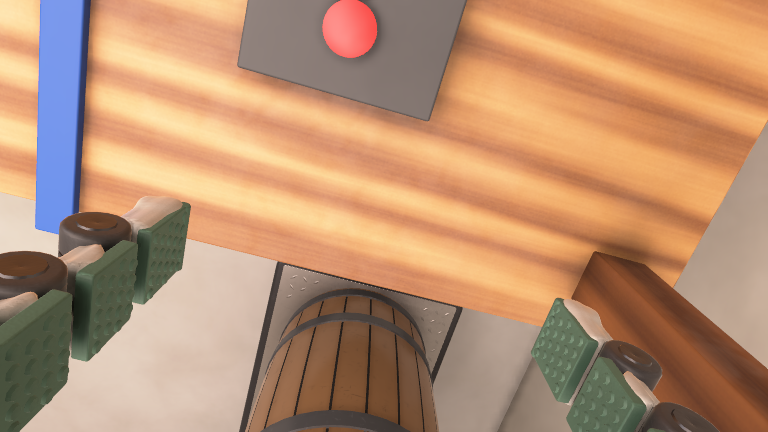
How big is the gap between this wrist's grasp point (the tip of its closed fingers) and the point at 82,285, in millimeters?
79

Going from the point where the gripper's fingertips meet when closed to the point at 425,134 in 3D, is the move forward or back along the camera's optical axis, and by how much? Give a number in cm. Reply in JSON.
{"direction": "forward", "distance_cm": 22.0}

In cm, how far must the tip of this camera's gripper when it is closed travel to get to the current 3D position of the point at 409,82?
21.2

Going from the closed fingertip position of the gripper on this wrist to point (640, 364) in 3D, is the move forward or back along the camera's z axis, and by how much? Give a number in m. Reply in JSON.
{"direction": "back", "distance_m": 0.027}

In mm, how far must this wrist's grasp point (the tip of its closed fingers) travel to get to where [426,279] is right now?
270

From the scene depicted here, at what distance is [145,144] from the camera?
0.370 m

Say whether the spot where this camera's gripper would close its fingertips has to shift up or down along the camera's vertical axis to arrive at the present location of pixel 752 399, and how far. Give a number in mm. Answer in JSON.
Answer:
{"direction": "down", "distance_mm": 73}

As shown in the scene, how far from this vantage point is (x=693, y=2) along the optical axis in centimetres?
33.5

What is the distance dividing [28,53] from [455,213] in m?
0.348

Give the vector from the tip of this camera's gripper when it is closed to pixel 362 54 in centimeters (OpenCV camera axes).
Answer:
(-1.0, -13.0, 16.5)

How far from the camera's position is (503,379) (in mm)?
1437

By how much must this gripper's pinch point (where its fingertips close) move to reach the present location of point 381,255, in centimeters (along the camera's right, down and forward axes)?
(0.2, 1.3, 25.6)

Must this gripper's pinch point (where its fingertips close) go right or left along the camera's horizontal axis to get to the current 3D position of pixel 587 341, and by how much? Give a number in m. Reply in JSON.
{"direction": "right", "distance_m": 0.060}

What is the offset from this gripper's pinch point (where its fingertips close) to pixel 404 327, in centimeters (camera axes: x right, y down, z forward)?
(5.1, 23.3, 91.3)

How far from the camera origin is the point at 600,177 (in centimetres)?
38.0

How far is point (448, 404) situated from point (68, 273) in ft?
4.980

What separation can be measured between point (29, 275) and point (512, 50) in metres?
0.334

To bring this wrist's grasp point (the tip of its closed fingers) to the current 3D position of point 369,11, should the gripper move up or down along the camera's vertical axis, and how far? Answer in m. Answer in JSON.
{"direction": "up", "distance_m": 0.154}

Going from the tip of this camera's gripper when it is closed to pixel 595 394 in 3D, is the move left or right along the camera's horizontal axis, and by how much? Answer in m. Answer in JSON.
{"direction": "right", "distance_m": 0.058}

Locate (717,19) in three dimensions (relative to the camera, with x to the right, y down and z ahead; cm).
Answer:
(24.3, -14.3, 33.9)
